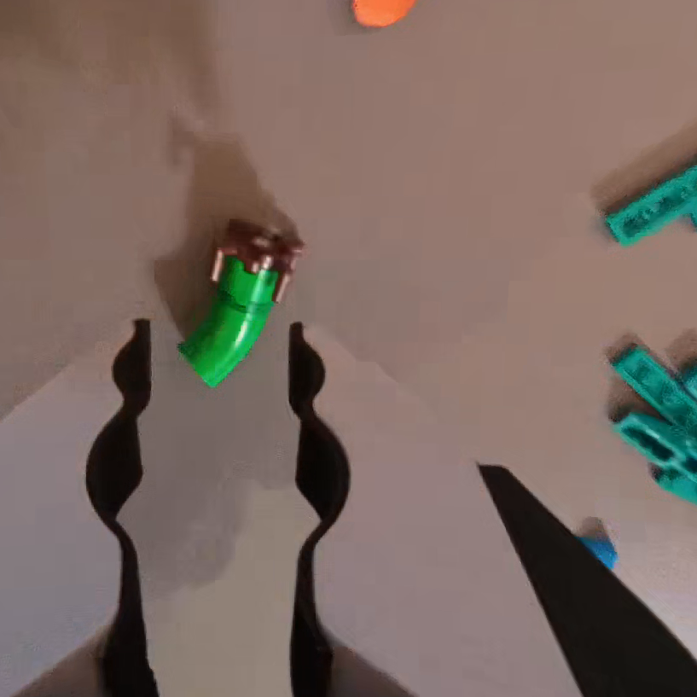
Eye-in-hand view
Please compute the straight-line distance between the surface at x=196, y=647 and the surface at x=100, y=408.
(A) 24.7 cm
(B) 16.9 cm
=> B
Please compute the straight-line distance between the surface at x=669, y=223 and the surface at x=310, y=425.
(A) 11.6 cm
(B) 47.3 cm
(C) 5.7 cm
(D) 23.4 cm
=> A
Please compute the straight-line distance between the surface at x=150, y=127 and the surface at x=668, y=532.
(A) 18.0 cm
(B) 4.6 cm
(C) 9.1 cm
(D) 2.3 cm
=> A
